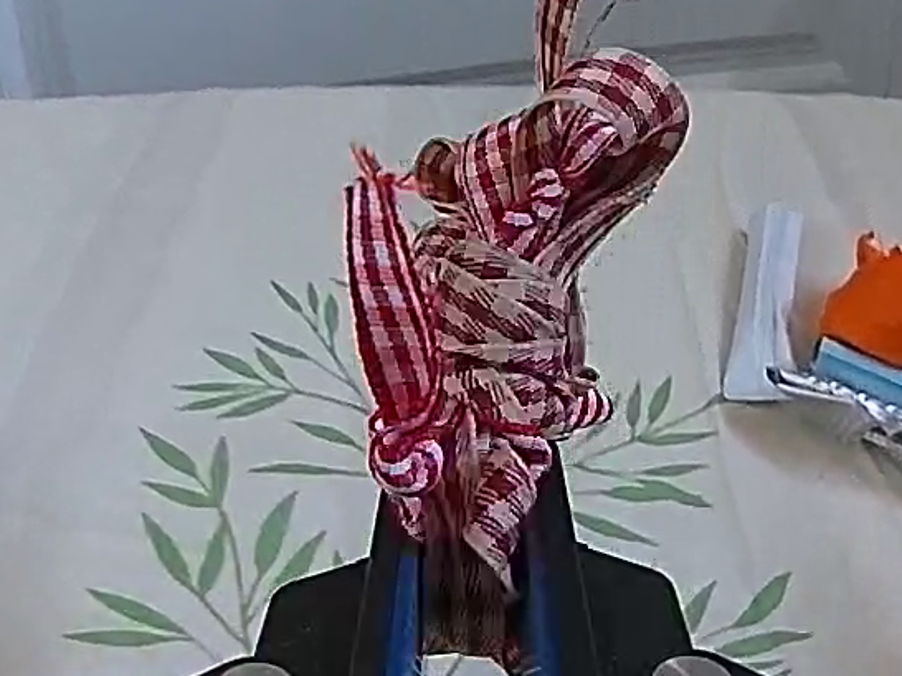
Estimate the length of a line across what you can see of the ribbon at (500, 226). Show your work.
Actual size ~ 3.1 cm
Endpoints: (350, 186), (592, 251)
Size in the image = sqrt((592 - 350)**2 + (251 - 186)**2) = 251 px
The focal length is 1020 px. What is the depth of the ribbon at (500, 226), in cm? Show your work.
Depth = focal length * actual size / size in the image = 1020 * 3.1 / 251 = 12.6 cm
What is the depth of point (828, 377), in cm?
29.5
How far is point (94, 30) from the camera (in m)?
0.633
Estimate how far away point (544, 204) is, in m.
0.119
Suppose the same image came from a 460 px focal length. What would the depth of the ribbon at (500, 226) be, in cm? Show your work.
Depth = focal length * actual size / size in the image = 460 * 3.1 / 251 = 5.7 cm
